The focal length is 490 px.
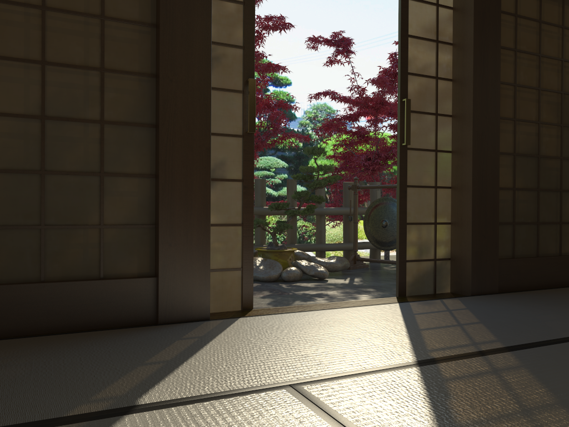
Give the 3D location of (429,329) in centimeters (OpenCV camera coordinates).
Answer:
(68, 55, 232)

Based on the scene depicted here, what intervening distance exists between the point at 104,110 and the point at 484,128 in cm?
240

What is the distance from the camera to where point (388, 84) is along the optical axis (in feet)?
21.8

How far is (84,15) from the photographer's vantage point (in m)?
2.32

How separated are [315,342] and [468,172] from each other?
6.00ft

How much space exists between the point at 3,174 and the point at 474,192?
2.73 metres

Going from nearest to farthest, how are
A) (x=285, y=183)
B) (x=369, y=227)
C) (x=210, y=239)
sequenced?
(x=210, y=239) < (x=369, y=227) < (x=285, y=183)

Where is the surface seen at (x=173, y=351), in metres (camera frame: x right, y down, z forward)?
(-0.44, 0.54, 1.93)

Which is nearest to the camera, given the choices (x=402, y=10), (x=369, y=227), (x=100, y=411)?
(x=100, y=411)

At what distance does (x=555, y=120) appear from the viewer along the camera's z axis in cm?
375

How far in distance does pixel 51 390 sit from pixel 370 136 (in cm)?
635

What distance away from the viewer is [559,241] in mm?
3784

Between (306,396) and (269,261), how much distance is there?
10.7 feet

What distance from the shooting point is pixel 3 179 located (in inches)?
86.2

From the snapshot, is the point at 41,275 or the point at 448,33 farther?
the point at 448,33

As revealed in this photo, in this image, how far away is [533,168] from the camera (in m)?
3.65

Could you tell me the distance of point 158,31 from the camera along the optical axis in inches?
94.8

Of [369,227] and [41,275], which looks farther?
[369,227]

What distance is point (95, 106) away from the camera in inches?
92.5

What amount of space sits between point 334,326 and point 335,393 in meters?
0.87

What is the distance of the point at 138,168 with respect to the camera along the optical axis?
7.99 feet

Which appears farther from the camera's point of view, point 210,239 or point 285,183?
point 285,183

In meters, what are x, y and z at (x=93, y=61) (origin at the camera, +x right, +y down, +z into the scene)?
(-0.91, -0.72, 2.34)
